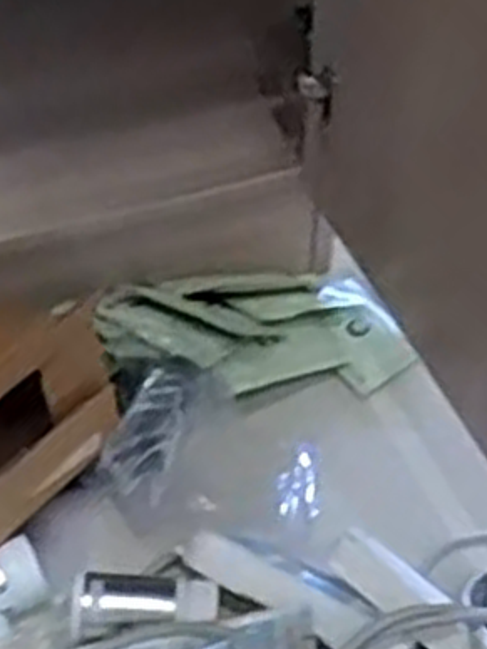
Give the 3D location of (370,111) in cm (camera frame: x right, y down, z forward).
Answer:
(8.0, -13.2, 79.0)

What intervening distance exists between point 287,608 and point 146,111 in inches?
17.95

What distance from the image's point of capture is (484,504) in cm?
91.3

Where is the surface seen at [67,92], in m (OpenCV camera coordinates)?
(-0.145, -0.190, 1.058)

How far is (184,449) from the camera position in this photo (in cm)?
86.7

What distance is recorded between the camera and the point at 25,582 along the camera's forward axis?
81.2 cm

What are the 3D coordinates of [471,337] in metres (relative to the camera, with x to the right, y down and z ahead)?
(0.144, 0.008, 0.775)

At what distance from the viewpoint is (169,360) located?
87.0cm

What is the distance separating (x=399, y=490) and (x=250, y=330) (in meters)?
0.168

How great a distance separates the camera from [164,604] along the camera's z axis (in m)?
0.791

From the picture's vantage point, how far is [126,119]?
104.4cm

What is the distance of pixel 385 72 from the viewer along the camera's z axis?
75.6cm

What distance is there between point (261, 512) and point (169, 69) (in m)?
0.392

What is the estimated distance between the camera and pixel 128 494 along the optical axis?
0.860 meters

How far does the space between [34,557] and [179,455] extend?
0.408ft

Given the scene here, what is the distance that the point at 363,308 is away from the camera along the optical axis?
1001mm

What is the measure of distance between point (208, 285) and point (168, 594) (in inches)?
10.27
